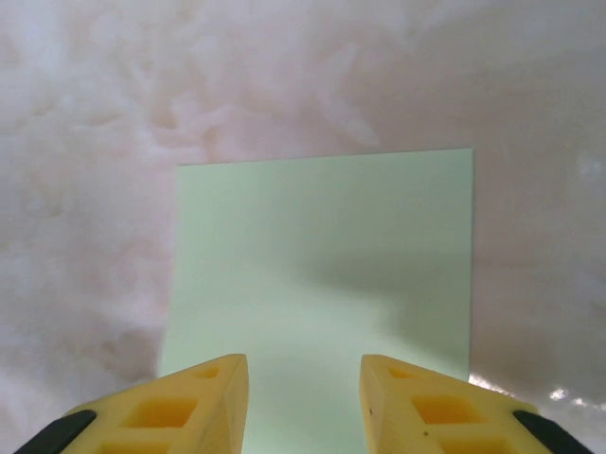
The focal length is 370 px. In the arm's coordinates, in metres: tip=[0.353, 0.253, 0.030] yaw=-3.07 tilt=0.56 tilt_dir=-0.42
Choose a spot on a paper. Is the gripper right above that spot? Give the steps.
Paper: at (314, 264)
Where the gripper would land: (340, 335)
Error right in the image ~ -0.009 m
Error up in the image ~ 0.021 m
Image right, in the arm's axes = (cos(yaw), sin(yaw)) = (cos(-3.07), sin(-3.07)) = (-0.997, -0.072)
Image up, in the arm's axes = (-sin(yaw), cos(yaw)) = (0.072, -0.997)
Move = error right * image right + error up * image up = -0.009 * (-0.997, -0.072) + 0.021 * (0.072, -0.997) = (0.010, -0.020) m
Goal = tip + move = (0.353, 0.253) + (0.010, -0.020) = (0.363, 0.233) m
Distance to move = sqrt(0.010**2 + (-0.020)**2) = 0.022 m
Lined up (within 0.02 m)? 0.022 >= 0.02, so no
